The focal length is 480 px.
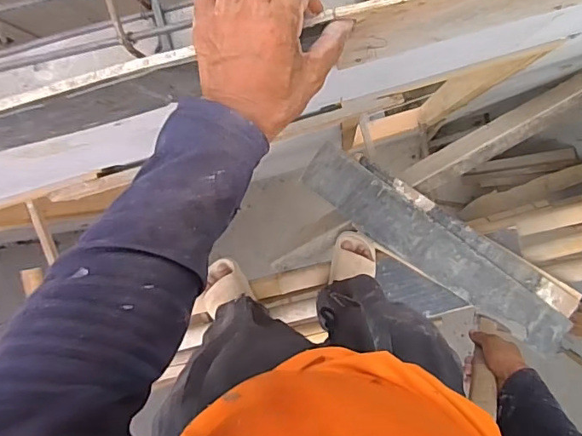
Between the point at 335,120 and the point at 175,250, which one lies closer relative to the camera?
the point at 175,250

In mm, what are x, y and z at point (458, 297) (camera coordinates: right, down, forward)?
(495, 235, 1347)

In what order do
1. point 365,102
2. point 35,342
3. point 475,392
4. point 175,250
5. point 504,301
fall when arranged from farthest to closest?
1. point 504,301
2. point 365,102
3. point 475,392
4. point 175,250
5. point 35,342

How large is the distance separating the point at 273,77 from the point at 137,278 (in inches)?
6.68

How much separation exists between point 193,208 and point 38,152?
409 millimetres

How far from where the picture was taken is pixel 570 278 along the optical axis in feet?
4.435

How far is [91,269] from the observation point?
0.335m

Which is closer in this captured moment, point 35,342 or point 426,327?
point 35,342

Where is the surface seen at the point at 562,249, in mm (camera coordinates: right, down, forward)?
(846, 100, 1368)

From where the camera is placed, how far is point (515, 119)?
4.214 feet

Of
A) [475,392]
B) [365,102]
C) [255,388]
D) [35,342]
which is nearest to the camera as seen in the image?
[35,342]

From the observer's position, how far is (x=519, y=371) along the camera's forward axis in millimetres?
583

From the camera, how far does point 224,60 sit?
379 millimetres

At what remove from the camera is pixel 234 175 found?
0.379 m

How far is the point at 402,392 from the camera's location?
393 millimetres

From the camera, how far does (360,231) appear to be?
1.352 metres

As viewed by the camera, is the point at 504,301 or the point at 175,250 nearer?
the point at 175,250

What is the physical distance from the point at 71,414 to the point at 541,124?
1.314 metres

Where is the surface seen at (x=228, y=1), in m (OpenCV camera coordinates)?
(-0.041, -0.158, 0.372)

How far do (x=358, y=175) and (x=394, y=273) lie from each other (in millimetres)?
307

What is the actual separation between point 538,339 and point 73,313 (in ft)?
4.513

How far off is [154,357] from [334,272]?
1063mm

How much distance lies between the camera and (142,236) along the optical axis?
34.5 centimetres
